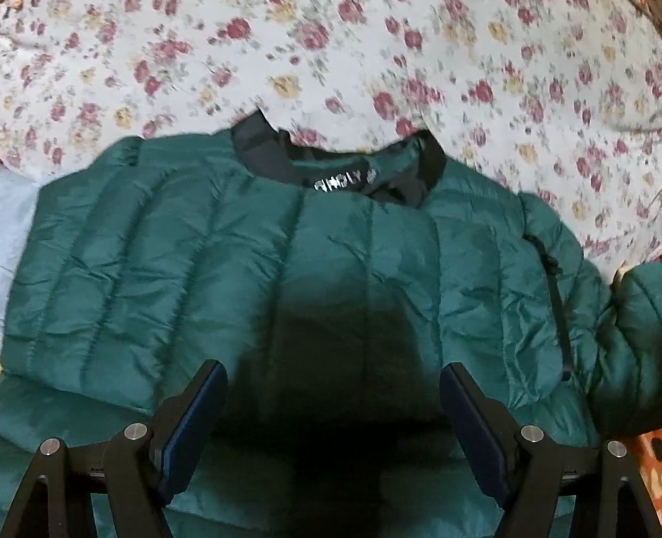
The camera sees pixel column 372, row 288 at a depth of 182 millimetres.
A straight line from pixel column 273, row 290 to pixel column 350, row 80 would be 218 millimetres long.
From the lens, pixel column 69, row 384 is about 133 millimetres away.
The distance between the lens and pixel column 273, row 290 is 168 millimetres.
